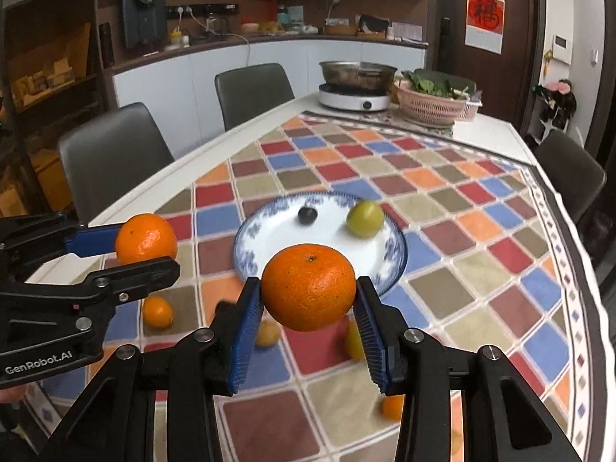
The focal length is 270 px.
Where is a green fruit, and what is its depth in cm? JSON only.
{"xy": [366, 218], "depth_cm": 33.6}
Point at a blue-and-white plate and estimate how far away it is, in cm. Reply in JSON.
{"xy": [273, 228], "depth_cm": 37.4}
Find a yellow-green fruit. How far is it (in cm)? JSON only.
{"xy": [354, 346], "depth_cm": 20.9}
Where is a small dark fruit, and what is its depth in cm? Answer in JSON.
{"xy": [307, 216], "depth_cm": 37.4}
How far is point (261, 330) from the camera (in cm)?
23.1
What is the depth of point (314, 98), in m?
0.982
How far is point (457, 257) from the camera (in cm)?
32.7
